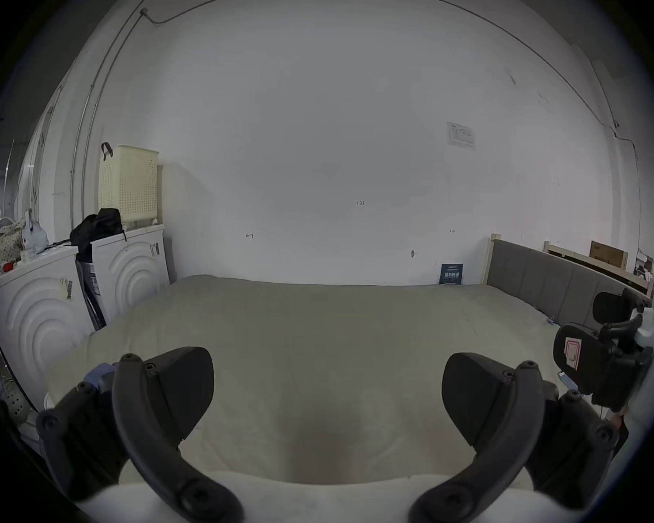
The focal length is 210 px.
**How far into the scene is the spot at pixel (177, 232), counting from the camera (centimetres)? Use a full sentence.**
From the lens, the spot at pixel (177, 232) is about 113.8 centimetres away.

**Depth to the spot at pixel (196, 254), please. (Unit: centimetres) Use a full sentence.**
The spot at pixel (196, 254) has a depth from the camera of 117.4 centimetres.

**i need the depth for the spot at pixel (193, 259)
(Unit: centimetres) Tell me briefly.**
The depth of the spot at pixel (193, 259) is 118.3 centimetres.

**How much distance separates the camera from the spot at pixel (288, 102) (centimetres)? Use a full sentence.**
The camera is separated from the spot at pixel (288, 102) by 93.6 centimetres.

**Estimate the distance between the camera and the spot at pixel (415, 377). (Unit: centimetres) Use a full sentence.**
By my estimate, the spot at pixel (415, 377) is 45.7 centimetres from the camera.

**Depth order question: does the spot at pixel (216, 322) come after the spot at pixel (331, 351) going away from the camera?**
yes

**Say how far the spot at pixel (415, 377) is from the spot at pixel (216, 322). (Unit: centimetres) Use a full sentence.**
The spot at pixel (415, 377) and the spot at pixel (216, 322) are 68.8 centimetres apart.

